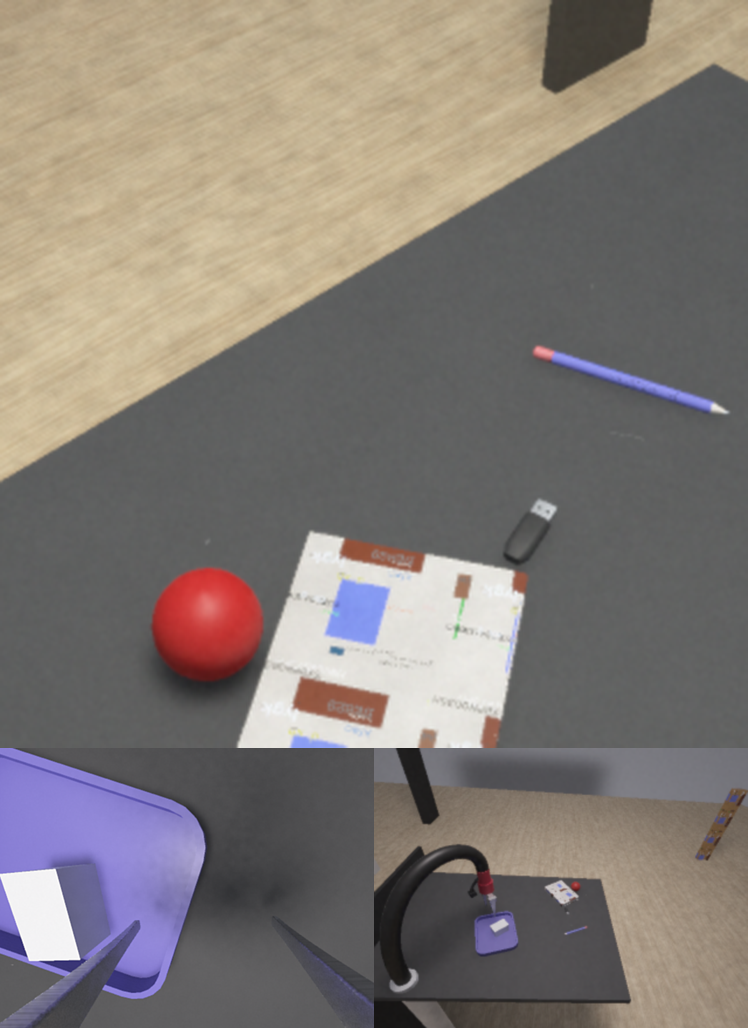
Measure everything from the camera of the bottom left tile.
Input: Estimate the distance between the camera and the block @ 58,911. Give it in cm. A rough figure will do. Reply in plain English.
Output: From the viewpoint of this photo, the block @ 58,911 is 14cm away.
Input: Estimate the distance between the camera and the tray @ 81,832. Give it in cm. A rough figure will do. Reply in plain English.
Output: From the viewpoint of this photo, the tray @ 81,832 is 16cm away.
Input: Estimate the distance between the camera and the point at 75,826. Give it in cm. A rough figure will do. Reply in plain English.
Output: From the viewpoint of this photo, the point at 75,826 is 16cm away.
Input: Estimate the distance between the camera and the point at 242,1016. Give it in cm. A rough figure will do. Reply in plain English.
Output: From the viewpoint of this photo, the point at 242,1016 is 18cm away.
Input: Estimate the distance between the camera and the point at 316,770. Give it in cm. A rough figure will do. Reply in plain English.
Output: From the viewpoint of this photo, the point at 316,770 is 12cm away.
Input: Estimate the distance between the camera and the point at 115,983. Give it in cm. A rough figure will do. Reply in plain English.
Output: From the viewpoint of this photo, the point at 115,983 is 18cm away.
